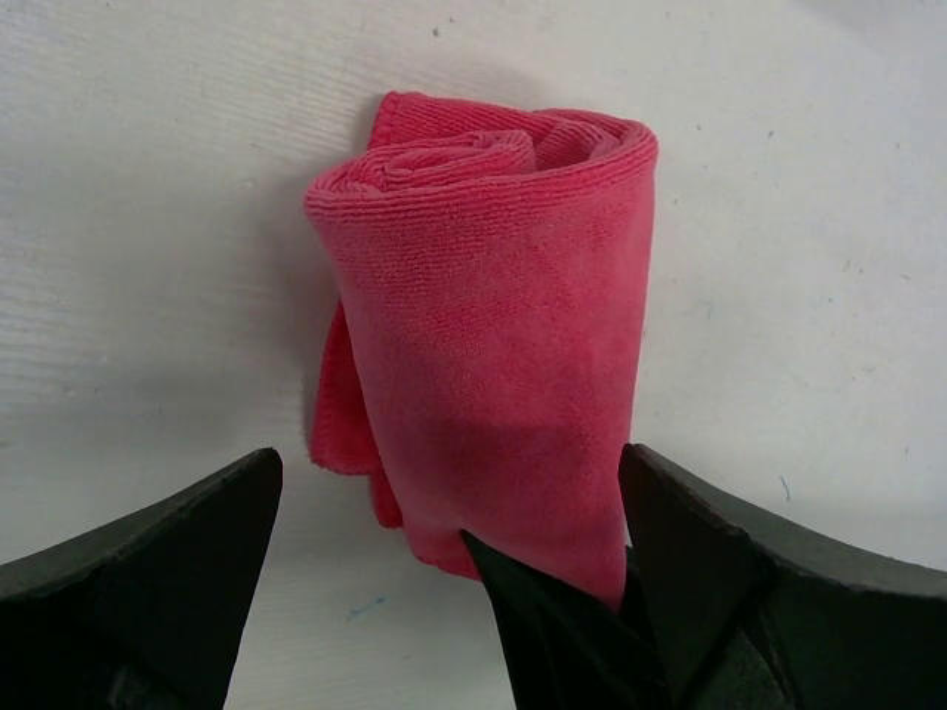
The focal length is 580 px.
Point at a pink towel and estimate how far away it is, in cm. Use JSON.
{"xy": [484, 235], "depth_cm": 13.0}
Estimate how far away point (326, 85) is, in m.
0.17
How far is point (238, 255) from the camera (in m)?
0.17
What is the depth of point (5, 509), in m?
0.16
